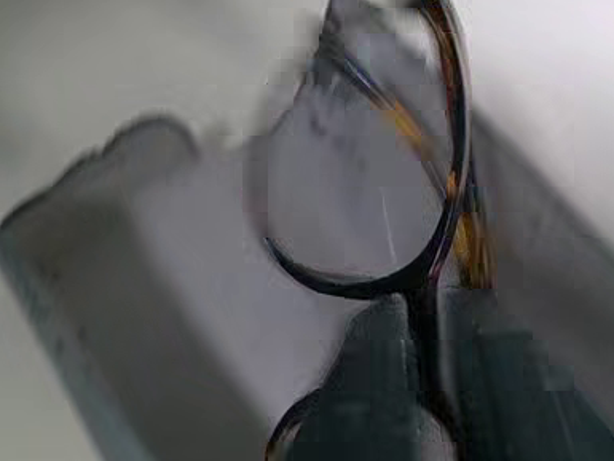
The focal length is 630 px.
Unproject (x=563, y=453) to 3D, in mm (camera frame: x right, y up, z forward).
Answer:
(25, -22, 59)

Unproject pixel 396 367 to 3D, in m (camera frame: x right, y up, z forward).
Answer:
(0.011, -0.016, 0.073)

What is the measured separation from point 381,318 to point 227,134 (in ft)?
0.399

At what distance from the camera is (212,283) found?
0.176 metres

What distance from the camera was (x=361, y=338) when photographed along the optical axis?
0.264 ft

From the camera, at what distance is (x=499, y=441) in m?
0.061

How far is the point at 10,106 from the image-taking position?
0.697 ft

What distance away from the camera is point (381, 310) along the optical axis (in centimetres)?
8.9

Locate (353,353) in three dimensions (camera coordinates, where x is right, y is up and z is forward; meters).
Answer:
(0.006, -0.015, 0.077)

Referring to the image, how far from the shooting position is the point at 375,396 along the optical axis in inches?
2.71

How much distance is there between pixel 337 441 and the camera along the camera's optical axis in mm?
64

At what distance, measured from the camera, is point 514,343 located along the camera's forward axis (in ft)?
0.242

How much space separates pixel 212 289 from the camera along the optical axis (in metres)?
0.175
